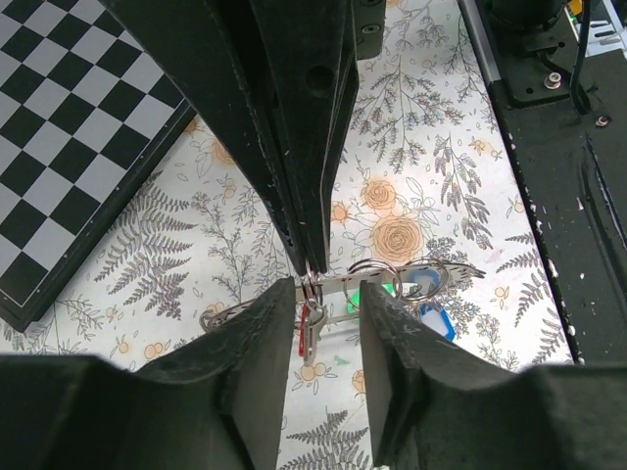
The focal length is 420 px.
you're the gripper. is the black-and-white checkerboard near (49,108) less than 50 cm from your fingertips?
yep
